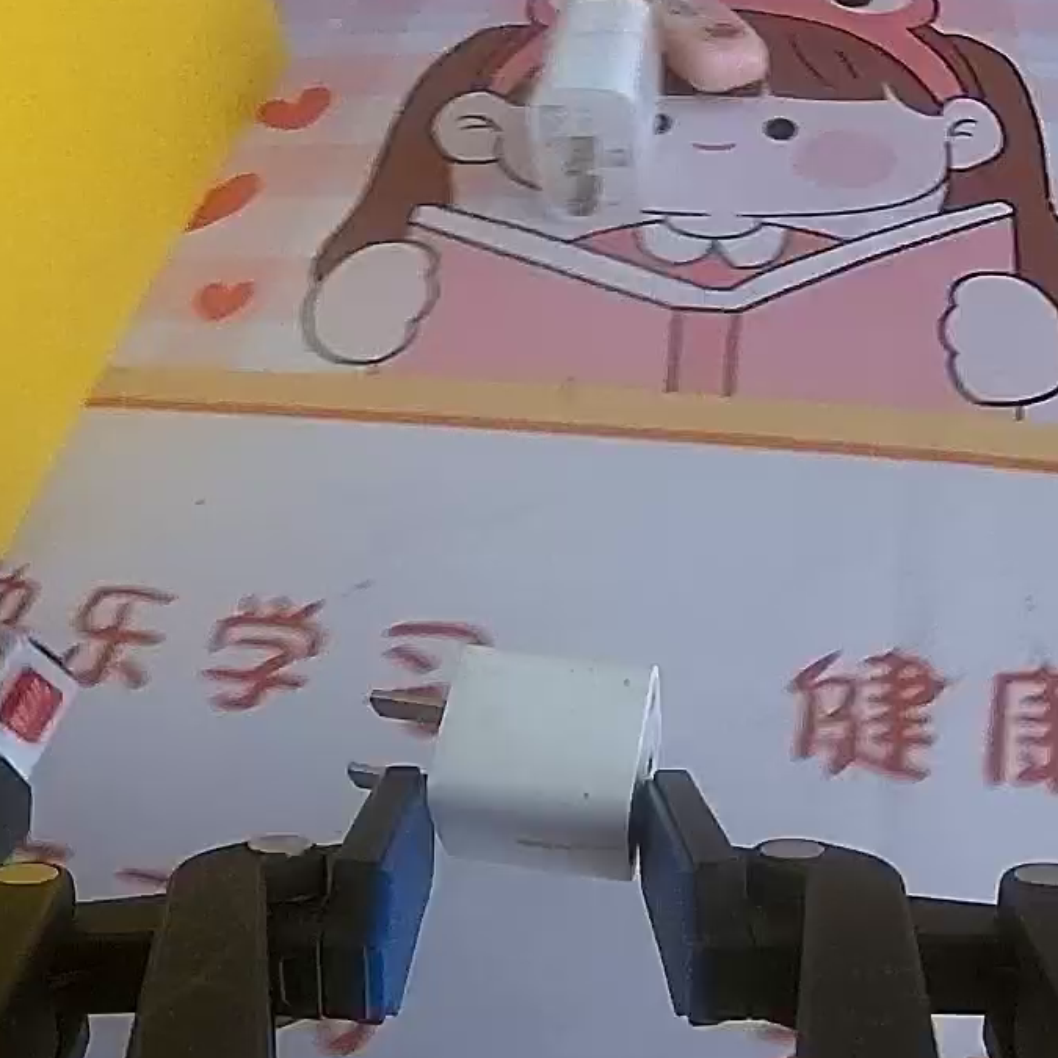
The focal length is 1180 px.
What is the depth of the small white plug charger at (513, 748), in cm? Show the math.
Actual span ≈ 2.6 cm
Endpoints: (501, 860), (524, 653)
Span in the image = √((524 - 501)² + (860 - 653)²) = 208 px
Depth = focal length × actual span / span in the image = 1180 × 2.6 / 208 = 14.8 cm
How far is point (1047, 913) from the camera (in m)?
0.082
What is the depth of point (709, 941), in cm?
9.4
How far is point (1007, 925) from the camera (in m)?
0.084
